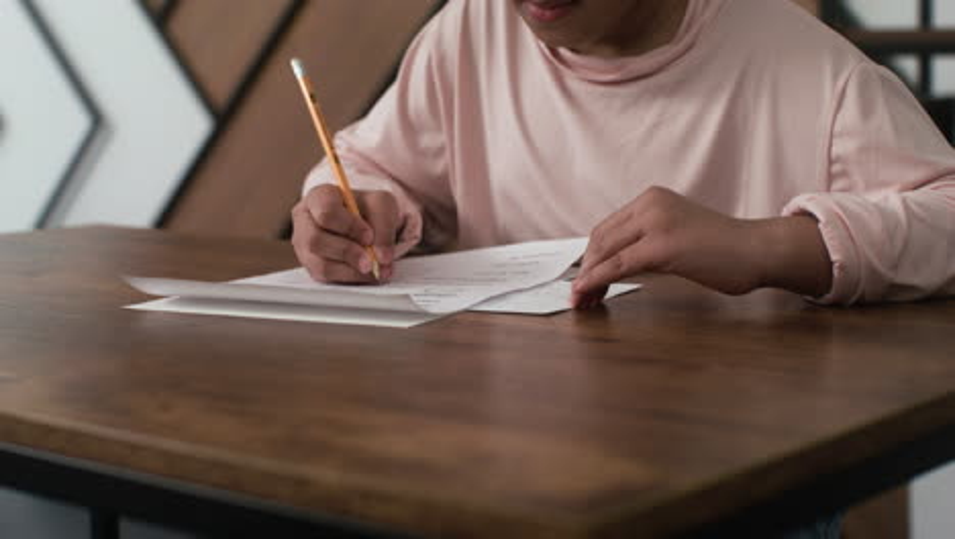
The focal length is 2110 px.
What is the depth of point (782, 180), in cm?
169.1
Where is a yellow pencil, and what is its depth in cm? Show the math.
Pixel: (331, 152)
Edge pixels: (294, 60), (380, 278)
Size in pixels = sqrt((380 - 294)^2 + (278 - 60)^2) = 234 px
Real size: about 17.5 cm
Depth = focal length * real size / size in pixels = 2110 * 17.5 / 234 = 157.8 cm
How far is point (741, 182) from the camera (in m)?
1.72
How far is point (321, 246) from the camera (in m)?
1.55
